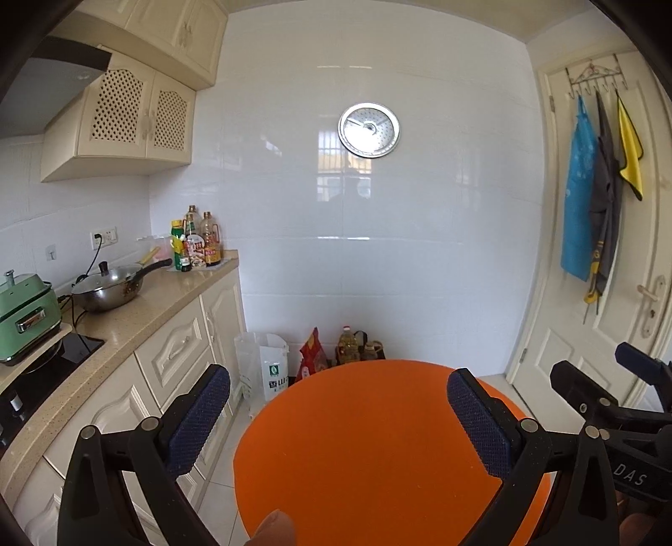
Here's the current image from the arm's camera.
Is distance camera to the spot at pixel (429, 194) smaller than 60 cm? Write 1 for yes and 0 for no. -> 0
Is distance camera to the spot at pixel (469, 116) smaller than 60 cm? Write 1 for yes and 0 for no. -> 0
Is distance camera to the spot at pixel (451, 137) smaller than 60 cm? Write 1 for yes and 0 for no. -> 0
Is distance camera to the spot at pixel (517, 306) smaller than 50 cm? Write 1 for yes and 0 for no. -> 0
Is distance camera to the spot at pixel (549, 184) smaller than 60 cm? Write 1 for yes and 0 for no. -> 0
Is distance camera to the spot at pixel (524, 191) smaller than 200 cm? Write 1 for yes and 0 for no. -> 1
